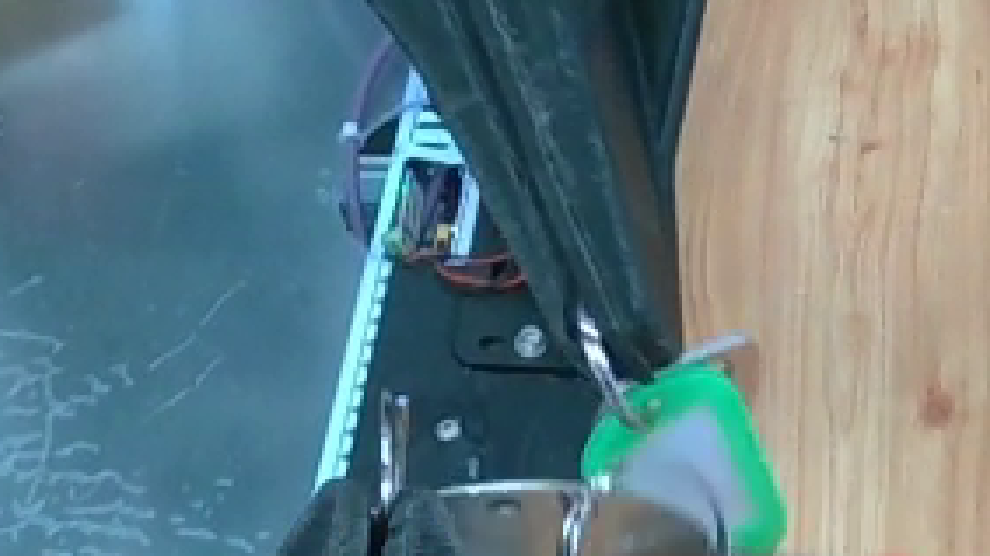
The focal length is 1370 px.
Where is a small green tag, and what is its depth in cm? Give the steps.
Pixel: (697, 456)
Endpoints: (676, 506), (737, 389)
Apparent span = sqrt((737 - 676)^2 + (506 - 389)^2) = 132 px
Real span ≈ 1.5 cm
Depth = focal length * real span / apparent span = 1370 * 1.5 / 132 = 15.6 cm
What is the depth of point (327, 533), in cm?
12.6
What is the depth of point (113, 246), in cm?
65.8
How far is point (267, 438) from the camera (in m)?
0.58
